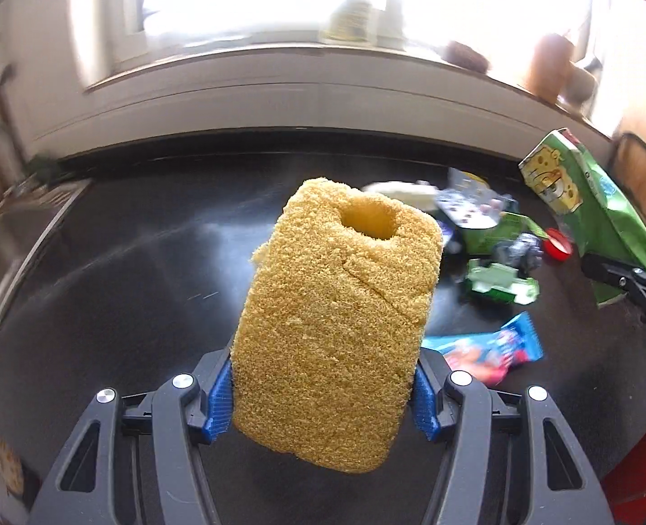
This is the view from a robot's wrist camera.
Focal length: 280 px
the camera and the spot at pixel (238, 202) less than 8 in apart? (yes/no) -> no
Between the spot at pixel (377, 353) and the spot at pixel (456, 78), what's closest to the camera? -> the spot at pixel (377, 353)
Of the two, the spot at pixel (482, 355) and the spot at pixel (319, 349), which is closest to the camera? -> the spot at pixel (319, 349)
Which has more distance from the camera: the spot at pixel (326, 197) or the spot at pixel (515, 148)? -> the spot at pixel (515, 148)
how far away is the spot at pixel (326, 197) from the spot at pixel (456, 78)
A rough figure will do. -> 14 in
Give an estimate of the distance between the spot at pixel (515, 148) and the spot at pixel (482, 355). A rough figure will do. -> 15 in
